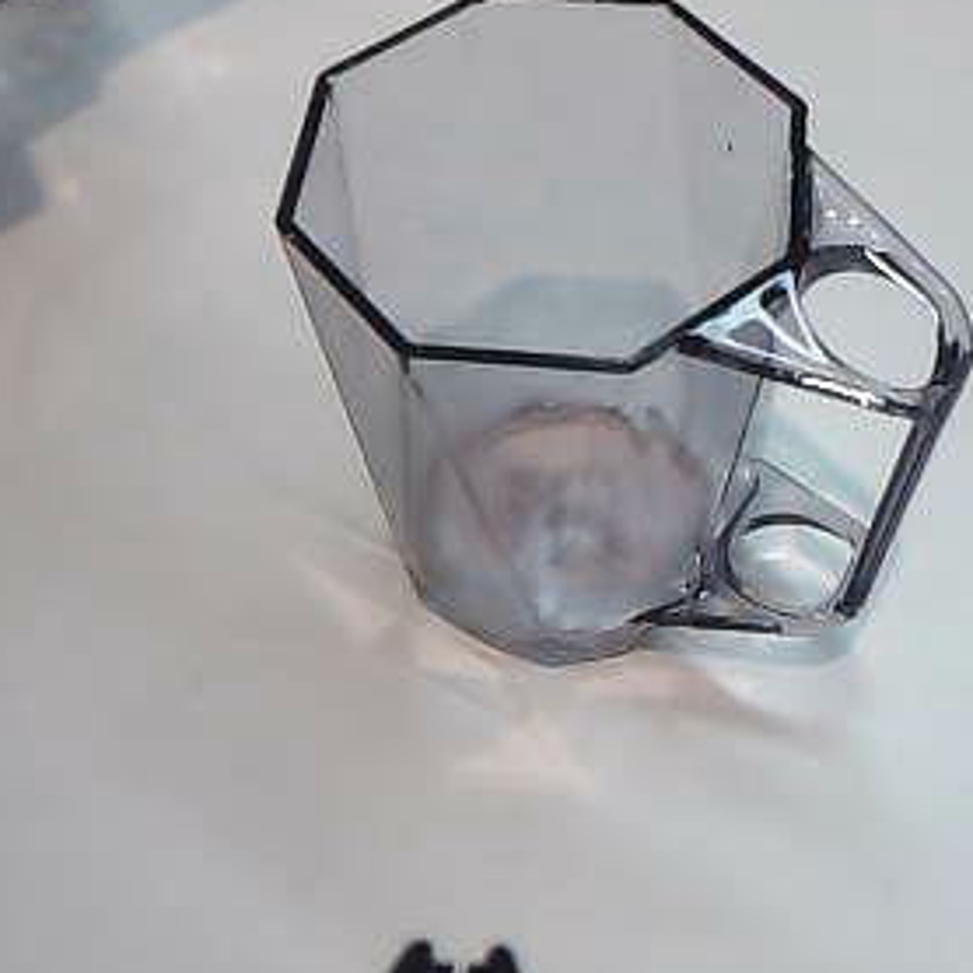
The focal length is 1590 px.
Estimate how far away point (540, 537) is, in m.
0.26
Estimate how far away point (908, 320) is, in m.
0.35
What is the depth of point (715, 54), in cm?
24.8
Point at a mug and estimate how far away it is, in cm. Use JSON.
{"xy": [561, 218], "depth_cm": 28.7}
